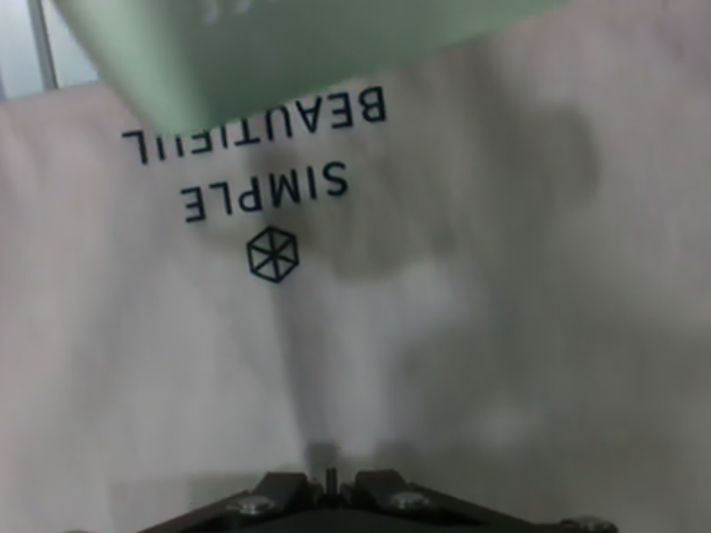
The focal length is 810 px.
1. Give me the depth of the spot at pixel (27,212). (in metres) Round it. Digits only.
0.26
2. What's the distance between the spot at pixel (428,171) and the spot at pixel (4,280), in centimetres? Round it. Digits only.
14
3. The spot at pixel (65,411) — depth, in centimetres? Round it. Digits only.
27
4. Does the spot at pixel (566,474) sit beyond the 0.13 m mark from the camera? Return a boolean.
True
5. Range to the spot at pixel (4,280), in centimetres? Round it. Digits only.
26
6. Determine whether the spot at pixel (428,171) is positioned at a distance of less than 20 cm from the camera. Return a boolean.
False
